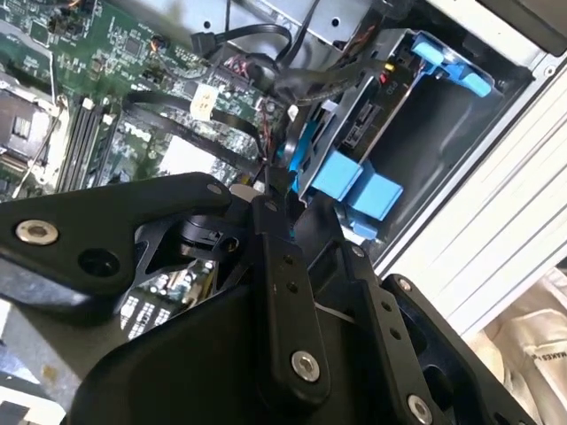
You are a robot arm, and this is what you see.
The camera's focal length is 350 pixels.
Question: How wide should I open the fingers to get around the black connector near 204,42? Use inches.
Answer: 0.7

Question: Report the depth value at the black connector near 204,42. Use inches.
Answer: 10.9

